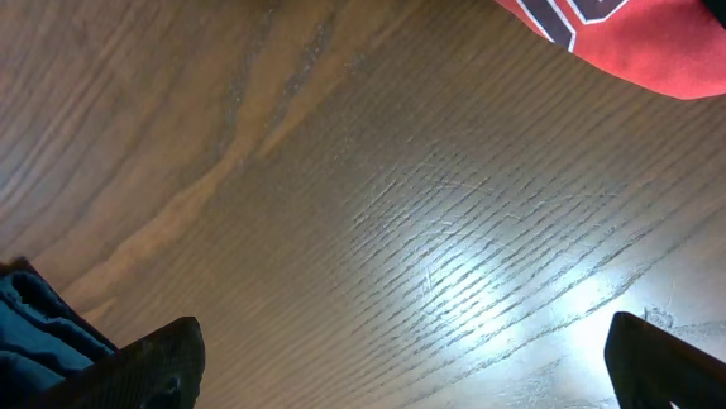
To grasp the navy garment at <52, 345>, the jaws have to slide left.
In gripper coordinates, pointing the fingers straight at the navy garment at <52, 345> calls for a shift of 23 centimeters to the left and 13 centimeters down.
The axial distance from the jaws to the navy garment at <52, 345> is 13 centimeters.
